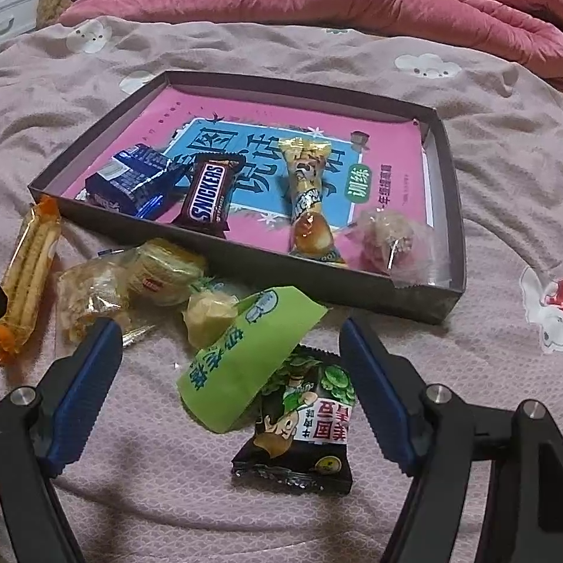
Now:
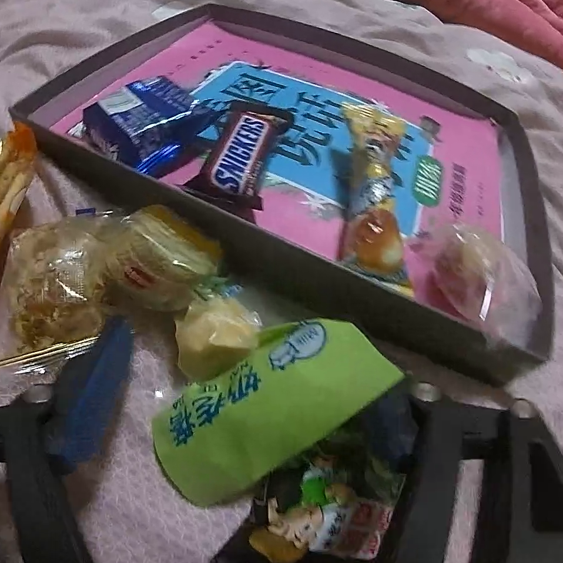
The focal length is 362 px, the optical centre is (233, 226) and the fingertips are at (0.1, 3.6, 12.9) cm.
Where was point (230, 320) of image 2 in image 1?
[218, 302]
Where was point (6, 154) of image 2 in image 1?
[38, 219]
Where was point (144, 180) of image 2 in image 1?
[143, 222]
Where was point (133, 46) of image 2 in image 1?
[111, 121]
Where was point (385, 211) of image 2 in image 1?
[313, 213]
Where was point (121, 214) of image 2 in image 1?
[133, 247]
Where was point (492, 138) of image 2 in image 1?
[415, 135]
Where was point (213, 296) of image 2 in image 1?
[204, 289]
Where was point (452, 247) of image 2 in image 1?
[369, 227]
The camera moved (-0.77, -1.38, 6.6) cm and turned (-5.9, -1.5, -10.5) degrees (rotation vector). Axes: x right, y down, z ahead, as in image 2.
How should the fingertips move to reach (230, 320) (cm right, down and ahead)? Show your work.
Match in image 1: (218, 302)
Lens distortion: small
Without the rotation = (218, 302) rotated by (5.9, 1.5, 10.5) degrees = (218, 261)
Parallax in y = 261 − 320 = -59 px
Pixels from centre = 261 − 226 = 35 px
Depth = (focal length × move down − pixels from centre × move ahead) / parallax = (362 × (-1.38) − 35 × 6.6) / (-59) = (-499.56 − 231) / (-59) = -730.56 / (-59) = 12.4 cm
Right of the camera = (x − centre x) × depth / focal length = (230 − 233) × 12.4 / 362 = -0.1 cm
Down from the camera = (y − centre y) × depth / focal length = (320 − 226) × 12.4 / 362 = 3.2 cm
Offset = (right, down, depth) − fingertips = (-0.1, 3.2, 12.4) − (0.1, 3.6, 12.9) = (-0.2, -0.4, -0.5) cm
Would closing now pinch that exact spot? yes
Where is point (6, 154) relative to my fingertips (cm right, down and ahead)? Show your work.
Match in image 1: (38, 219)
Lens distortion: too large to triangulate
Estimated depth ≈ 13.8 cm
Right of the camera ≈ -10.3 cm
Down from the camera ≈ -3.3 cm
Offset = (right, down, depth) − fingertips = (-10.3, -3.3, 13.8) − (0.1, 3.6, 12.9) = (-10.4, -6.9, 0.9) cm
Would closing now pinch that exact spot? no
